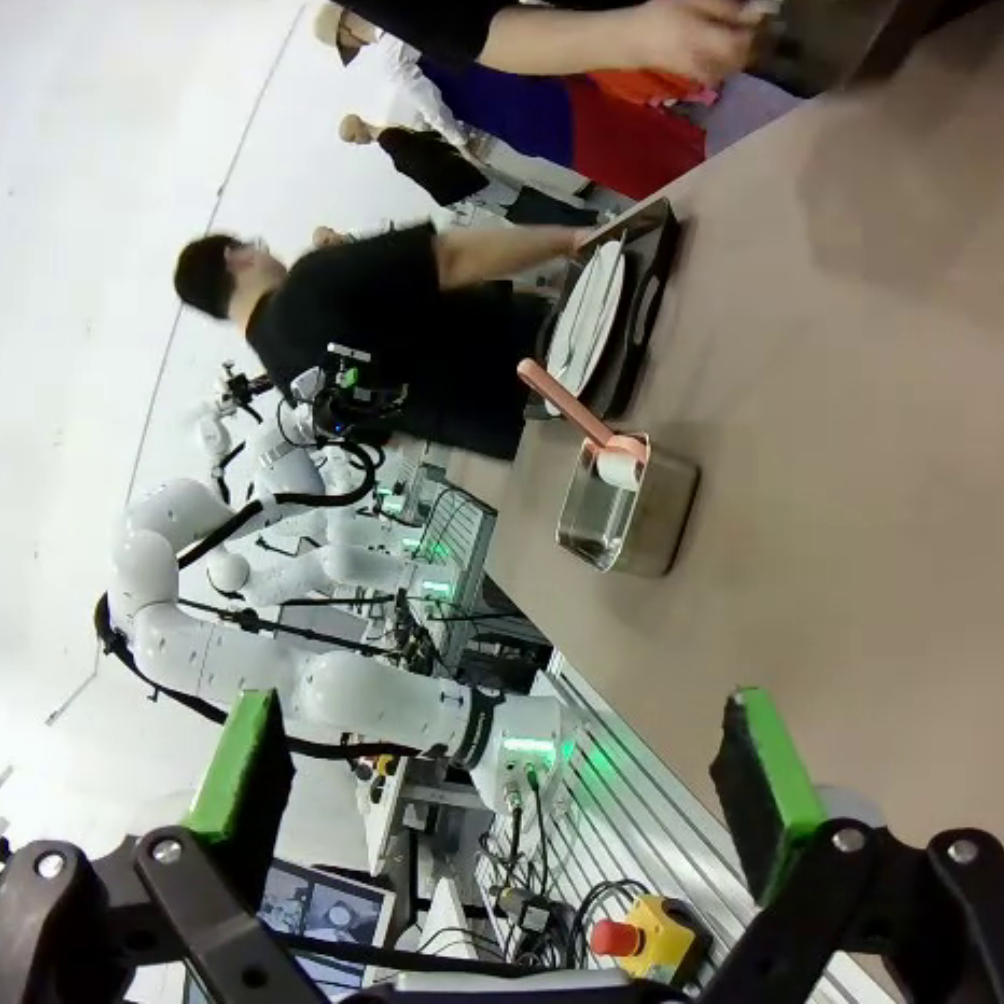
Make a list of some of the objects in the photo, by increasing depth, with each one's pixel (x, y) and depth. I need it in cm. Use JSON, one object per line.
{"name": "red emergency stop button", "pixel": [610, 938], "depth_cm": 65.7}
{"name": "metal container", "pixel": [608, 526], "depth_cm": 81.6}
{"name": "white plate", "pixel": [587, 319], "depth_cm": 108.1}
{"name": "computer monitor", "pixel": [302, 899], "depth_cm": 119.8}

